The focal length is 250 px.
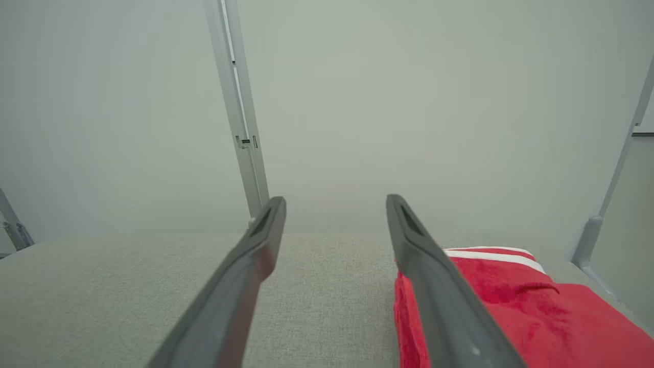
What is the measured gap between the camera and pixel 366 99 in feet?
2.097

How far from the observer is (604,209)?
0.659 metres

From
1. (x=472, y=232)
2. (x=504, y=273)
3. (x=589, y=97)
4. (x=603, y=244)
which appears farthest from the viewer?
(x=603, y=244)

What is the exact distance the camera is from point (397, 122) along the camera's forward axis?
2.133 ft

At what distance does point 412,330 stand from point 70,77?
106.0 centimetres

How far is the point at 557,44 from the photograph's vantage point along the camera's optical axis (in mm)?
546

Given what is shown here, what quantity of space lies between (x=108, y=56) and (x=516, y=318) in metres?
1.021

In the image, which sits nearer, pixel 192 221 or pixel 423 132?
pixel 423 132

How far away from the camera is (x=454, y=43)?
572 mm

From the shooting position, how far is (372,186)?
722 mm

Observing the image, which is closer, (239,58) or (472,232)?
(472,232)

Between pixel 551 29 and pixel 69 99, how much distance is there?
1.304m

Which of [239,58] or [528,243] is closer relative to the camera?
[528,243]

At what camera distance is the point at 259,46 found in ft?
2.049

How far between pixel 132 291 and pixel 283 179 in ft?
1.492

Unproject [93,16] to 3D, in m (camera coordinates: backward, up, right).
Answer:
(-0.639, 0.450, -0.630)

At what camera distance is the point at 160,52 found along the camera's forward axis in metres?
0.657

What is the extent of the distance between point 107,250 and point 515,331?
0.640 m

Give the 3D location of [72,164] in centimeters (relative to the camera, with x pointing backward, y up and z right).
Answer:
(-81.3, 6.3, -85.6)

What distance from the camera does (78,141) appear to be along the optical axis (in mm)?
779

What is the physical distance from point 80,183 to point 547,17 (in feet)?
4.664

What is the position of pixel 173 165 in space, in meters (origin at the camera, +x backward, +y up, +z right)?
(-0.774, 0.053, -0.474)

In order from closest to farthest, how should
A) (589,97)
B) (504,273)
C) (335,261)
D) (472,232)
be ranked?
(504,273)
(335,261)
(472,232)
(589,97)
